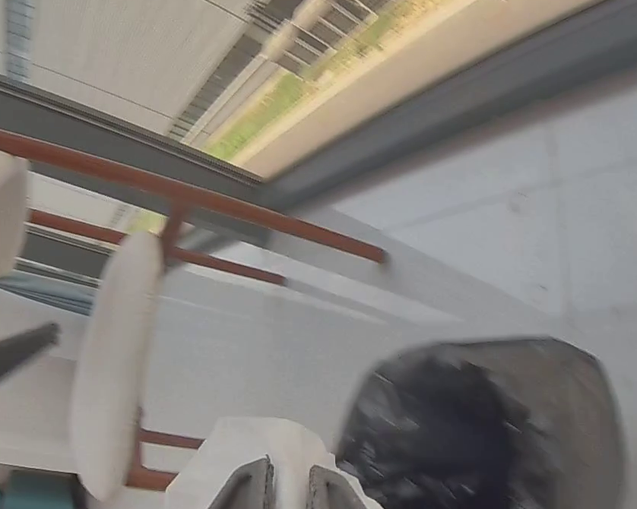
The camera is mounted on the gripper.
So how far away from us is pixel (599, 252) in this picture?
16.8 inches
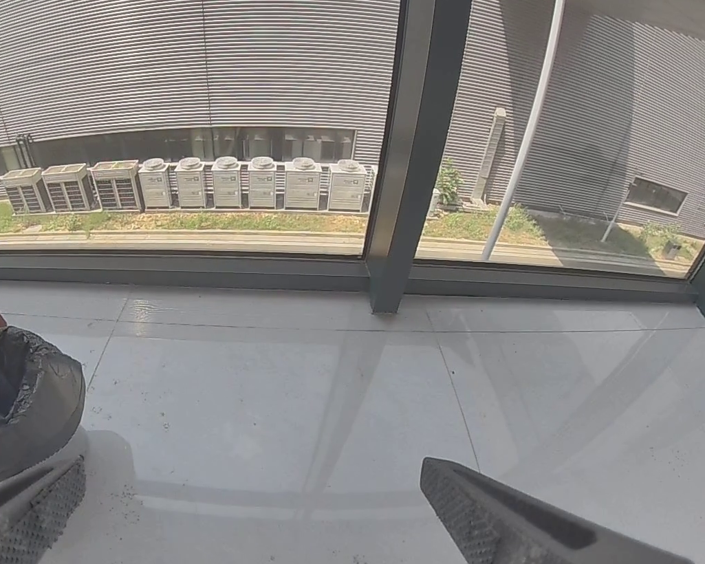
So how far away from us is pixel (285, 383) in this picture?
20.8 inches
